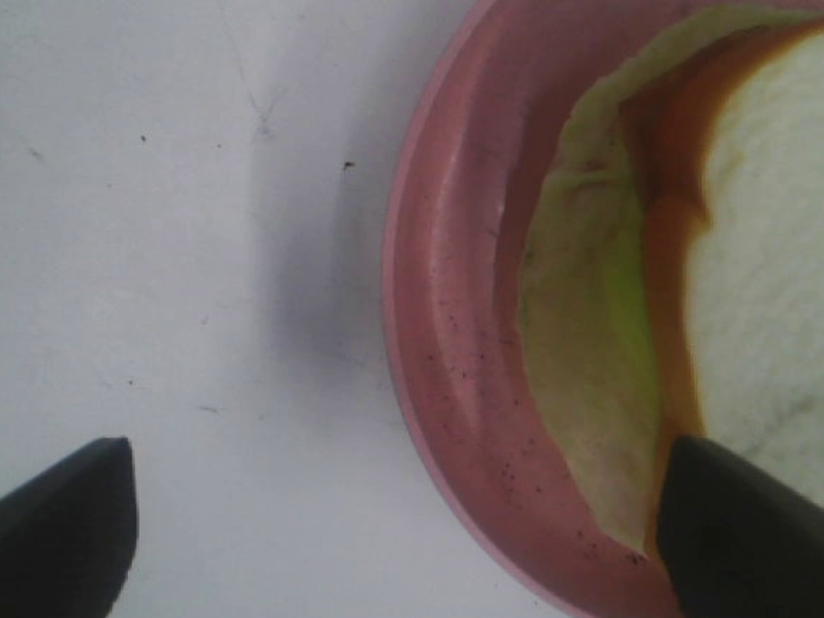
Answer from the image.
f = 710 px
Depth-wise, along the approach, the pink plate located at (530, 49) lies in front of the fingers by 3.9 in.
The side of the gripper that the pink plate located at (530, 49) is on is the right.
